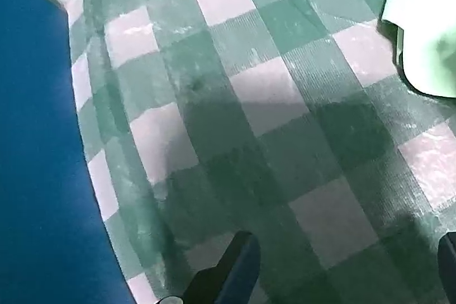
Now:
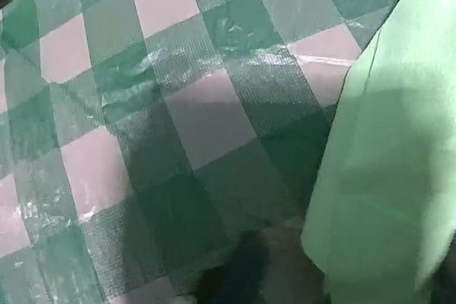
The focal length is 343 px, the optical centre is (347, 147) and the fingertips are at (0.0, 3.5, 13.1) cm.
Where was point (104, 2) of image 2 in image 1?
out of view
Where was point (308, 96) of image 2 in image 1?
out of view
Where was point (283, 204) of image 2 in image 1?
[365, 12]
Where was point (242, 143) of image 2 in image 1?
out of view
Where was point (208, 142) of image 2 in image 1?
out of view
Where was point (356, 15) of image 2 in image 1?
out of view
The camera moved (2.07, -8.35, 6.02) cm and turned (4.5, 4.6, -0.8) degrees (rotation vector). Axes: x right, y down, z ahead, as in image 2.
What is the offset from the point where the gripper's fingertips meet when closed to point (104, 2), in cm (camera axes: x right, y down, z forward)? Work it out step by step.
Same point in image 1: out of view, so can't triangulate
Estimated depth ~ 13.0 cm
Right of the camera ~ -12.3 cm
Down from the camera ~ -7.3 cm
From the fingertips = (right, down, depth) - fingertips = (-12.3, -7.3, 13.0) - (0.0, 3.5, 13.1) = (-12.3, -10.8, -0.1) cm
Between the fingers? no
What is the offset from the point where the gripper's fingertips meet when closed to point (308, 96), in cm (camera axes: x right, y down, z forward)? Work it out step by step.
Same point in image 1: out of view, so can't triangulate
Estimated depth ~ 14.1 cm
Right of the camera = (x - centre x) * depth / focal length = (308 - 347) * 14.1 / 343 = -1.6 cm
Down from the camera = (y - centre y) * depth / focal length = (96 - 147) * 14.1 / 343 = -2.1 cm
From the fingertips = (right, down, depth) - fingertips = (-1.6, -2.1, 14.1) - (0.0, 3.5, 13.1) = (-1.6, -5.6, 1.0) cm
Between the fingers? no
